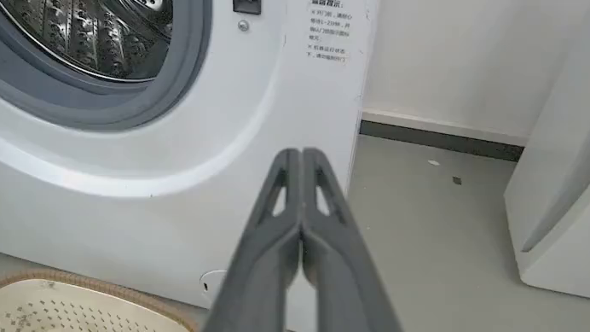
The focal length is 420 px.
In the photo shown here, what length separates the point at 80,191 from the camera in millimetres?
499

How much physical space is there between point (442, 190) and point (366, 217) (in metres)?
0.18

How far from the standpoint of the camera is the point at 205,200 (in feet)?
1.48

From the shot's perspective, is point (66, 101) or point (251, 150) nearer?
point (251, 150)

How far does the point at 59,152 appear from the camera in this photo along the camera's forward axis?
494 millimetres

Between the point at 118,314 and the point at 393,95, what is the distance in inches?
26.19

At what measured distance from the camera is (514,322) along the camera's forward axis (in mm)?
653

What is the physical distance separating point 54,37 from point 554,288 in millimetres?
824

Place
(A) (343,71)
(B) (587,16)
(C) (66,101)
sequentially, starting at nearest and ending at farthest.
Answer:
1. (A) (343,71)
2. (C) (66,101)
3. (B) (587,16)

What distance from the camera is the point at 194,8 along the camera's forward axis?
329mm

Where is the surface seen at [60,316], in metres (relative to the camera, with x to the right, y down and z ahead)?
(-0.298, 0.191, 0.540)

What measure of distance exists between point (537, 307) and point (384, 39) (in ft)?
1.77

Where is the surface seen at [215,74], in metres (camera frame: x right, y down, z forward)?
(-0.071, -0.082, 0.371)

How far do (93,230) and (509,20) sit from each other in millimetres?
763

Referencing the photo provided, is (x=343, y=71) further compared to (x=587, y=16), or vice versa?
(x=587, y=16)

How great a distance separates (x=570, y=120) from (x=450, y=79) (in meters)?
0.30

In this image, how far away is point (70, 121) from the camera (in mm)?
456

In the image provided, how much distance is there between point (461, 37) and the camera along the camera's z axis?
0.78 m

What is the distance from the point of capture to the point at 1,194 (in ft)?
1.80

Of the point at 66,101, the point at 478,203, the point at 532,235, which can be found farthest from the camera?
the point at 478,203

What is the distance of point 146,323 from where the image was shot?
50.2 centimetres

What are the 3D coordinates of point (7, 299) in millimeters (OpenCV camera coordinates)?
(-343, 159, 501)
